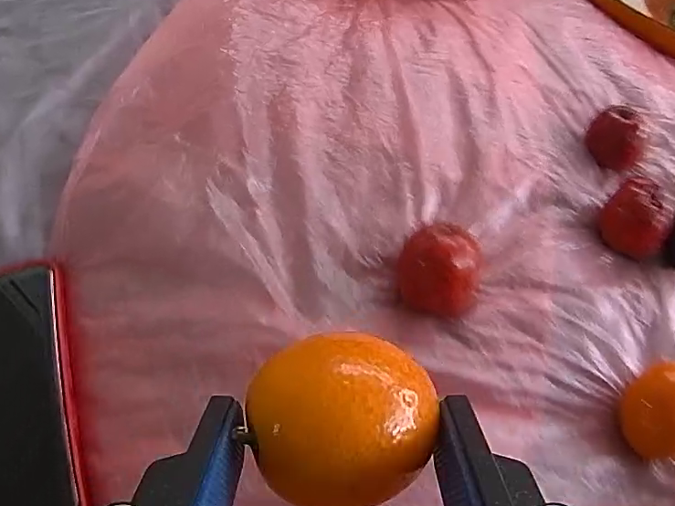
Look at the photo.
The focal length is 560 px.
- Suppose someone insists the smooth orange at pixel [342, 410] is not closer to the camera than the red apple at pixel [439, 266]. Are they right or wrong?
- Wrong
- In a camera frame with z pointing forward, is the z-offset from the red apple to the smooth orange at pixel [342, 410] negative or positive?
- Negative
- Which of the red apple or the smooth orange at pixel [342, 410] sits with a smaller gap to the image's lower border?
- The smooth orange
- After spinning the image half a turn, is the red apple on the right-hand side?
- No
